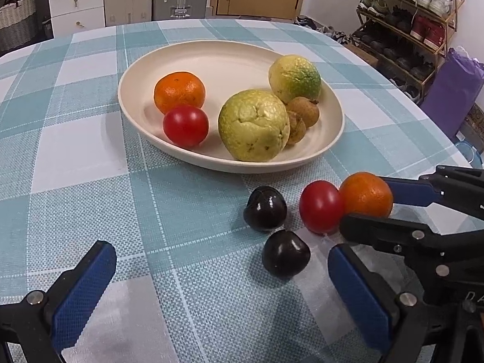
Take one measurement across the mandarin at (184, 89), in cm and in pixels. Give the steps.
Real span ≈ 4.7 cm
Endpoints: (153, 96), (204, 86)
Span in the image = √((204 − 153)² + (96 − 86)²) = 52 px
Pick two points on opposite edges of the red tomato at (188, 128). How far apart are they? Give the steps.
Real span ≈ 3.5 cm
Endpoints: (170, 110), (202, 141)
Span in the image = √((202 − 170)² + (141 − 110)²) = 45 px
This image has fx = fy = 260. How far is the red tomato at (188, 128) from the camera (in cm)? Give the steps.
Depth = focal length × real span / span in the image = 260 × 3.5 / 45 = 20.2 cm
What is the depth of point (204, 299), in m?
0.136
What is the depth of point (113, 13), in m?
1.467
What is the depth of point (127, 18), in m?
1.536
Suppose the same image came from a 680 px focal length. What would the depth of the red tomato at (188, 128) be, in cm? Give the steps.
Depth = focal length × real span / span in the image = 680 × 3.5 / 45 = 52.9 cm
